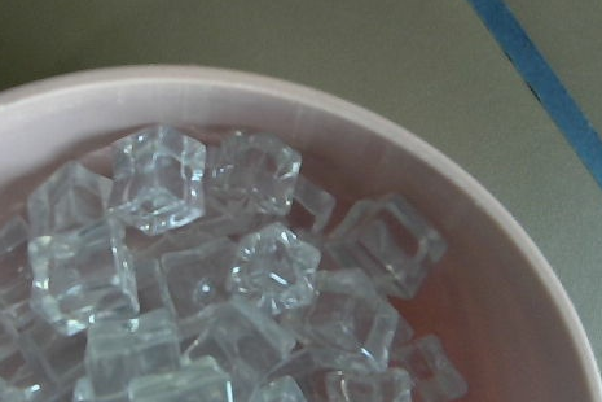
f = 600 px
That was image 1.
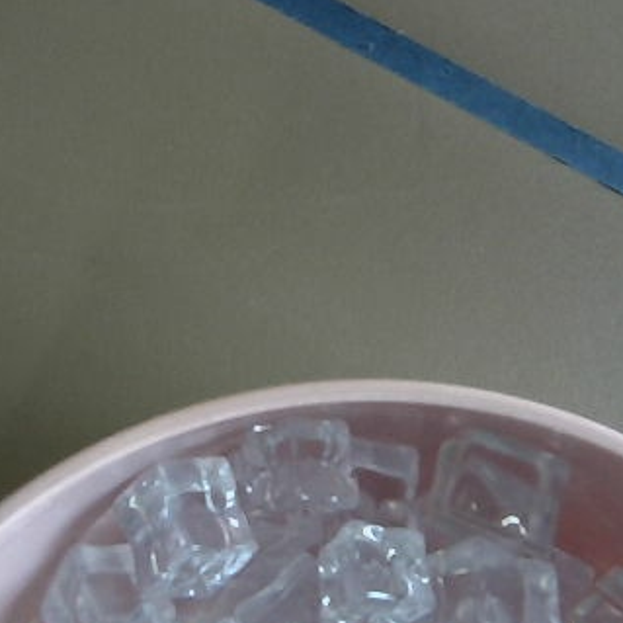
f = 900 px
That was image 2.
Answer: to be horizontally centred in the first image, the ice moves right.
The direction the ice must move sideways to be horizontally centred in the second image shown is right.
